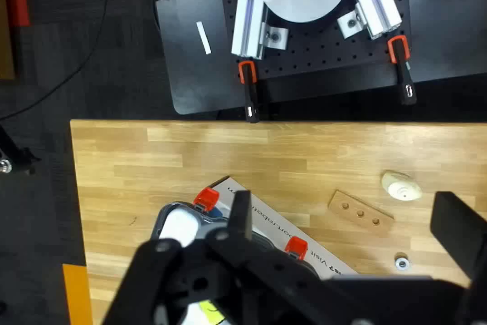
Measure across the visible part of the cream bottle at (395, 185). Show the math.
Physical size: about 7.0 cm
Edge pixels: (380, 180), (422, 194)
Apparent size = sqrt((422 - 380)^2 + (194 - 180)^2) = 44 px
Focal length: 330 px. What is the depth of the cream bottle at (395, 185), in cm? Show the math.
Distance from the camera = focal length * physical size / apparent size = 330 * 7.0 / 44 = 52.5 cm
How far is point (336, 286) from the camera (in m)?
0.087
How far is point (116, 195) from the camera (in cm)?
74.9
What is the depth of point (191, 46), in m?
0.629
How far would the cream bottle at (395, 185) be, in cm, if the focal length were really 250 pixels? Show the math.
Distance from the camera = focal length * physical size / apparent size = 250 * 7.0 / 44 = 39.8 cm
